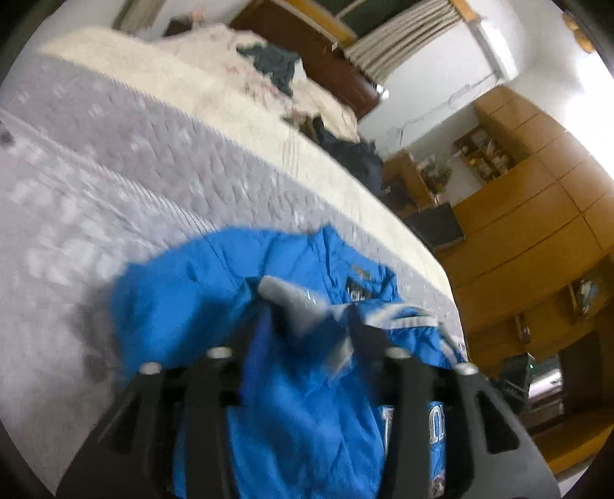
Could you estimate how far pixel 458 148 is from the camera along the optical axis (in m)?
2.397

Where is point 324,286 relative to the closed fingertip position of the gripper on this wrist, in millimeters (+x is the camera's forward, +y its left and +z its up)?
(136, -17, -4)

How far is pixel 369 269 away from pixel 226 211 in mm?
230

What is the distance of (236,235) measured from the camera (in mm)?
205

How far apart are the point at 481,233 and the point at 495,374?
1131mm

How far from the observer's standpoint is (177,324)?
0.435 feet

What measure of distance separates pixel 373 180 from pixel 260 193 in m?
0.467

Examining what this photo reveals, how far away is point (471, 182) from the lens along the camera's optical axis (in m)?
2.251

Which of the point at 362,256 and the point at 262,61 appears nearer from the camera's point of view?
the point at 362,256

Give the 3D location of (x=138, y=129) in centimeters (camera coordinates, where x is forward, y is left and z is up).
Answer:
(18.3, 18.8, 13.5)

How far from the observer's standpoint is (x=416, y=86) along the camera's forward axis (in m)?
1.950

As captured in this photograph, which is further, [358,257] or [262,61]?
[262,61]

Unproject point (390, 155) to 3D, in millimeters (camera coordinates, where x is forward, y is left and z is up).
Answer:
(2734, -1045, 1252)

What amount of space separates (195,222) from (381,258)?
0.341m

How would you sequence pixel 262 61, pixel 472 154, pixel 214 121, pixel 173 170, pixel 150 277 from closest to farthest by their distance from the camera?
pixel 150 277
pixel 173 170
pixel 214 121
pixel 262 61
pixel 472 154

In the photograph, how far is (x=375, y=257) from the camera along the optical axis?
0.421 metres

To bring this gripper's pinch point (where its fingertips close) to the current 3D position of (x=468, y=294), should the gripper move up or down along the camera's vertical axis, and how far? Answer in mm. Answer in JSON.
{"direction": "down", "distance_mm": 273}

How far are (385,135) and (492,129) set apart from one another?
141.9 centimetres

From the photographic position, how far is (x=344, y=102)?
7.026 feet

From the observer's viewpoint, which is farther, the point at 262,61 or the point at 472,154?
the point at 472,154

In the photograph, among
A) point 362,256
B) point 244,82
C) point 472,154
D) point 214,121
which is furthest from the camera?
point 472,154

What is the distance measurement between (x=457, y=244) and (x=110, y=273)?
6.733 feet

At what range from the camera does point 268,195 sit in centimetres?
29.0

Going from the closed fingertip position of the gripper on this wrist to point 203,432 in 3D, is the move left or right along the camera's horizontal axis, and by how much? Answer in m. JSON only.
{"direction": "left", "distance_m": 0.026}

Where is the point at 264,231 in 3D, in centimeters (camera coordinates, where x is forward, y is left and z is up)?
(23.2, 4.4, 2.1)

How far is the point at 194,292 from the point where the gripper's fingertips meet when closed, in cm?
8.6

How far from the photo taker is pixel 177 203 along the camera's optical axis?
0.629ft
